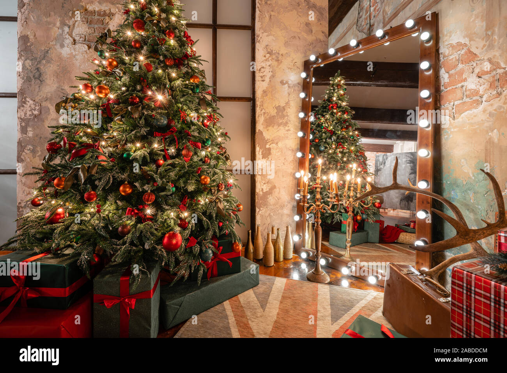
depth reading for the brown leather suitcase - 1.2 metres
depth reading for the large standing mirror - 1.7 metres
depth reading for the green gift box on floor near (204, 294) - 1.4 metres
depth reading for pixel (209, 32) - 2.3 metres
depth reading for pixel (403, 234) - 1.6 metres
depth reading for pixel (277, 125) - 2.3 metres
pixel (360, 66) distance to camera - 1.8 metres
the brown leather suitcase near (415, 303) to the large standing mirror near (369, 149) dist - 1.0 metres
